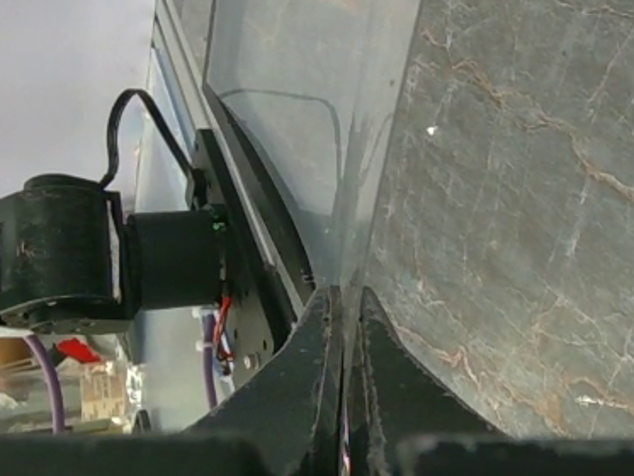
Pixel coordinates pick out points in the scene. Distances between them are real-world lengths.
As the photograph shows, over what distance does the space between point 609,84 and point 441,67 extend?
81 millimetres

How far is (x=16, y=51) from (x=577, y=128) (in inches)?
23.67

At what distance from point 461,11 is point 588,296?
10.6 centimetres

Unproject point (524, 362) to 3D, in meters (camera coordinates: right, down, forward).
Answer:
(0.064, 0.038, 0.224)

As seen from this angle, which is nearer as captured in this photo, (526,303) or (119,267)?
(526,303)

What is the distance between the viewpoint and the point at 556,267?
0.207 m

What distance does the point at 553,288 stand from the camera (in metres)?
0.209

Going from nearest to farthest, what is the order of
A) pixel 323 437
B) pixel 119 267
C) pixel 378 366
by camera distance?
pixel 323 437 < pixel 378 366 < pixel 119 267

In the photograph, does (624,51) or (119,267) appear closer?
(624,51)

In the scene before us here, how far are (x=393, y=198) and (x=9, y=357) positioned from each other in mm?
687

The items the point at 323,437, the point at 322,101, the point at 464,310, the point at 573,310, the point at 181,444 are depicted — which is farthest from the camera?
the point at 322,101

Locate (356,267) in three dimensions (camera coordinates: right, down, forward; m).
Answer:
(0.018, 0.013, 0.327)

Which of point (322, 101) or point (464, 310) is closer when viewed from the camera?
point (464, 310)

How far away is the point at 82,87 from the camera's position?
71.7 cm

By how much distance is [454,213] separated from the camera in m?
0.254

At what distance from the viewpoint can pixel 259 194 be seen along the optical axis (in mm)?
411

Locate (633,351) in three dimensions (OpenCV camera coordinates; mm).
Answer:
(80, 29, 183)

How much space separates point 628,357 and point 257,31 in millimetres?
309

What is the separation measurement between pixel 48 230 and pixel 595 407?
1.036 feet

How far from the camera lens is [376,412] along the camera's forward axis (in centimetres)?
8.3

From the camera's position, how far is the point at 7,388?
845mm

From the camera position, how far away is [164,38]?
2.140ft

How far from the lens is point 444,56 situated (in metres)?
0.252
